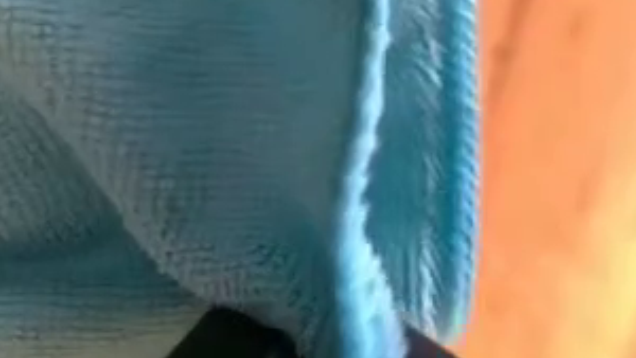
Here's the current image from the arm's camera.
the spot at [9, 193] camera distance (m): 0.099
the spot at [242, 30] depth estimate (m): 0.098
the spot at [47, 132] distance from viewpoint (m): 0.098
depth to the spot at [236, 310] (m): 0.090
